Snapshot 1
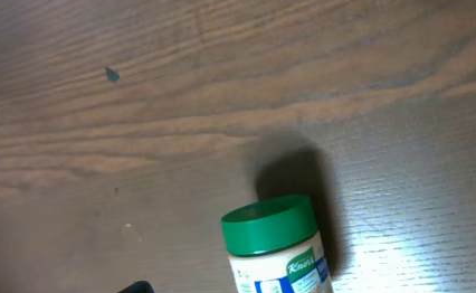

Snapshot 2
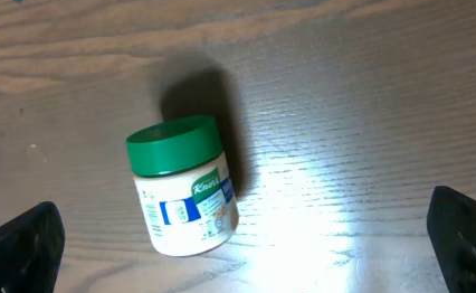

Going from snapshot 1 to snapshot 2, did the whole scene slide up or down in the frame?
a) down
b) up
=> b) up
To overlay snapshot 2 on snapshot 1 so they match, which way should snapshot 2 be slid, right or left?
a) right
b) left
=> a) right
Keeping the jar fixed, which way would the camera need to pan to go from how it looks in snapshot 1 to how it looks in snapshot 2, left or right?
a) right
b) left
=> a) right
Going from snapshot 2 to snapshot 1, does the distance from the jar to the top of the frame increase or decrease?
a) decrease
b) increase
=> b) increase
